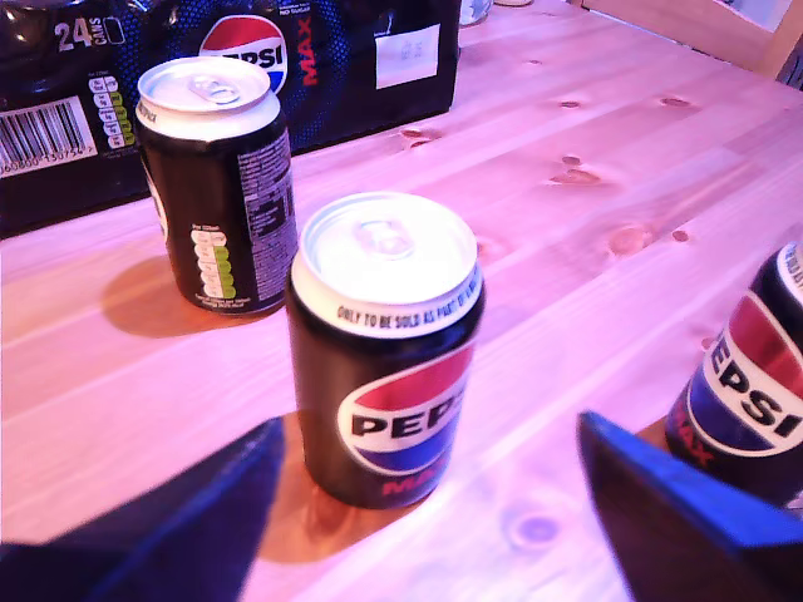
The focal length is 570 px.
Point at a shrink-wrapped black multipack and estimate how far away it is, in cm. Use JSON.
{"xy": [75, 113], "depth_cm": 32.0}
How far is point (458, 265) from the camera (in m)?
0.170
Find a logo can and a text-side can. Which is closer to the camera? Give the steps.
Logo can: at (383, 353), depth ≈ 16.2 cm
Text-side can: at (753, 378), depth ≈ 20.2 cm
Comparison: 16.2 < 20.2
Answer: logo can
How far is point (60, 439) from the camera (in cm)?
24.4
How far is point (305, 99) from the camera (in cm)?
40.5
